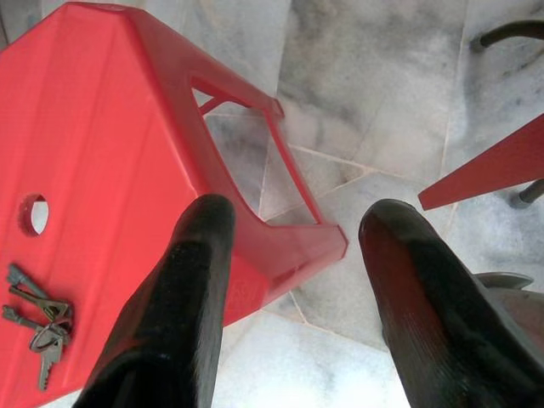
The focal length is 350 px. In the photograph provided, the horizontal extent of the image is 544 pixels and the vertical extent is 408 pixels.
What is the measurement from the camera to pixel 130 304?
61 mm

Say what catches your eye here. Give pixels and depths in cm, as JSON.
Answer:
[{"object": "red stool", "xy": [103, 162], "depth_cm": 23.3}]

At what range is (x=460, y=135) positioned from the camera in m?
0.585

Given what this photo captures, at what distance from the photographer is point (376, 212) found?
0.095 meters

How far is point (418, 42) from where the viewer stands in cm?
59.5

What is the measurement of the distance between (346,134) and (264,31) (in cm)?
25.9

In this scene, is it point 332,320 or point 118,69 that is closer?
point 118,69

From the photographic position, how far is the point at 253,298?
0.242m

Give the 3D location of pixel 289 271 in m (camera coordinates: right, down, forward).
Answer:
(0.013, 0.058, 0.297)

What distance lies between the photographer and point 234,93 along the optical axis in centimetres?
41.9

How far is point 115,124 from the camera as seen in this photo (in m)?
0.230

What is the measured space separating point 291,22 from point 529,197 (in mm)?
512

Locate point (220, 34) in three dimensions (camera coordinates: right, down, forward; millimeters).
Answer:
(-107, -342, 689)

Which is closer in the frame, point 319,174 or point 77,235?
point 77,235

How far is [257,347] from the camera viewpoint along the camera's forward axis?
0.669 meters

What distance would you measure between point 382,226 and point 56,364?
0.852 ft

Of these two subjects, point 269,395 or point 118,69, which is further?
point 269,395

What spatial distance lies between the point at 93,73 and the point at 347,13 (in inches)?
21.00
